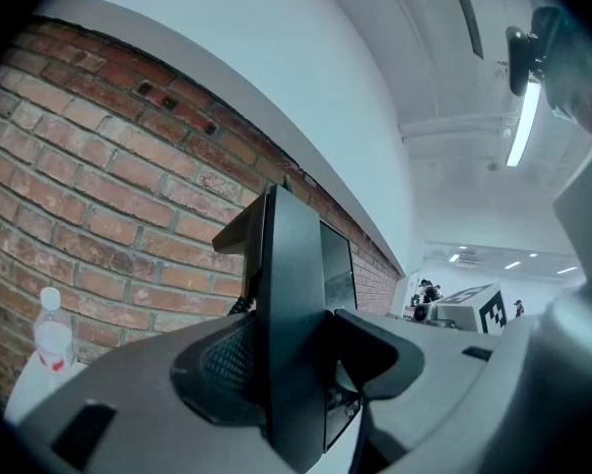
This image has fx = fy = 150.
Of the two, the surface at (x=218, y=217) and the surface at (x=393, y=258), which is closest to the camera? the surface at (x=218, y=217)
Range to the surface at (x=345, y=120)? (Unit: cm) 46.9 cm
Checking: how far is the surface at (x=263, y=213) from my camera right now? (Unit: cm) 10.3 cm
